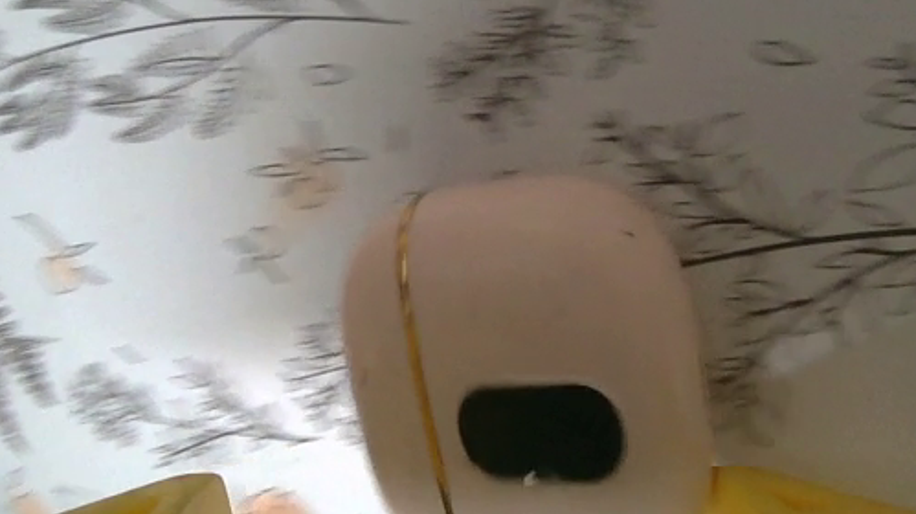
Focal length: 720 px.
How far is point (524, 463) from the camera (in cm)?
8.6
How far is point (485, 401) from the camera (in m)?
0.085
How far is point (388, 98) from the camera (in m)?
0.103
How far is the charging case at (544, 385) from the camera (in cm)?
8.9
